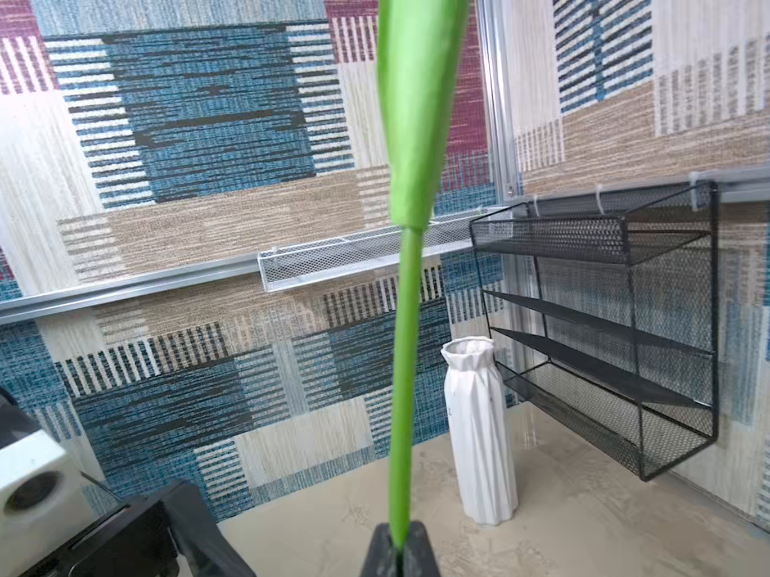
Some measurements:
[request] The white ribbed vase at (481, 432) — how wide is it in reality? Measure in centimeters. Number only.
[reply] 7.5
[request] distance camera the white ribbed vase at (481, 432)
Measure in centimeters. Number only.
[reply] 49.4
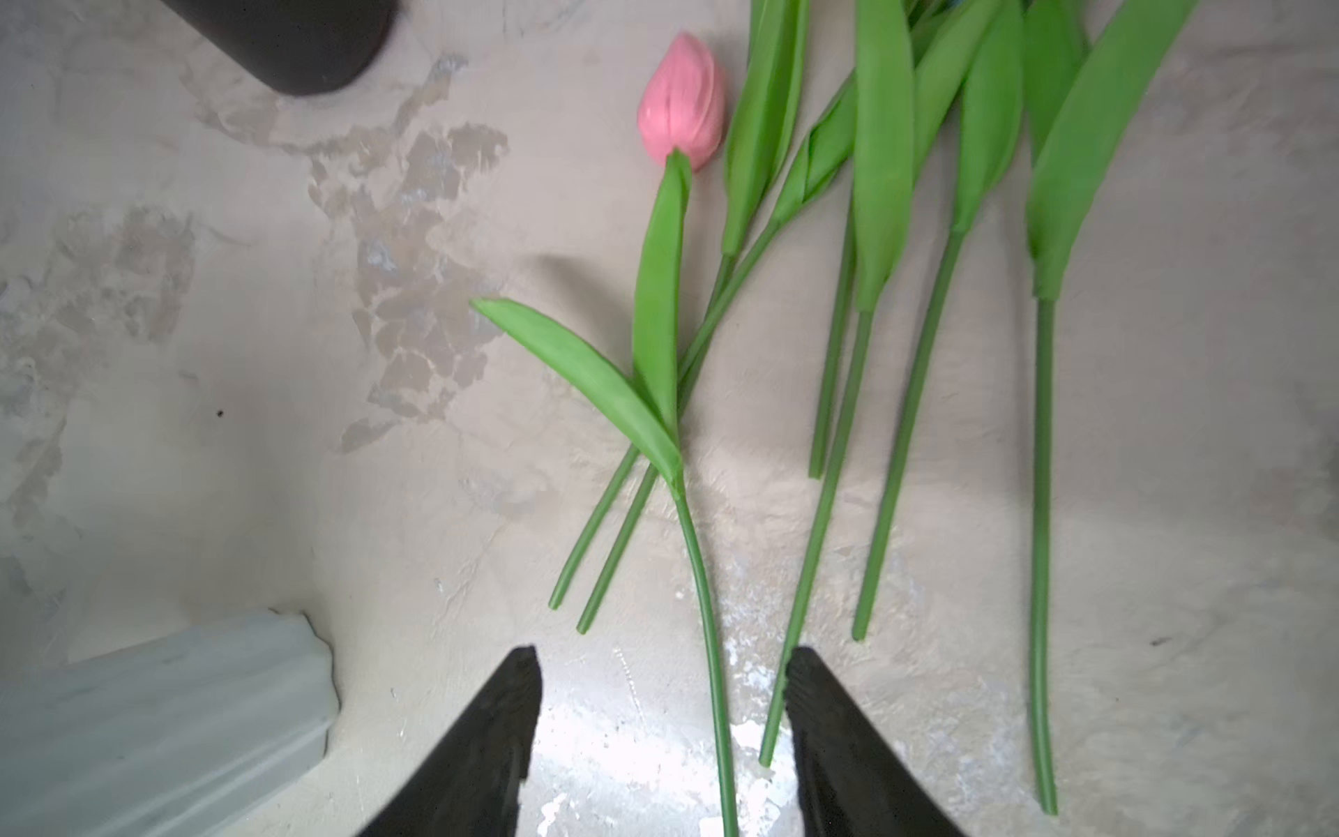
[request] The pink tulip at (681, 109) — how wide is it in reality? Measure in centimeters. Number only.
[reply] 3.5
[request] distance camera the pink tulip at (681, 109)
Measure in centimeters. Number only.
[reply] 18.3
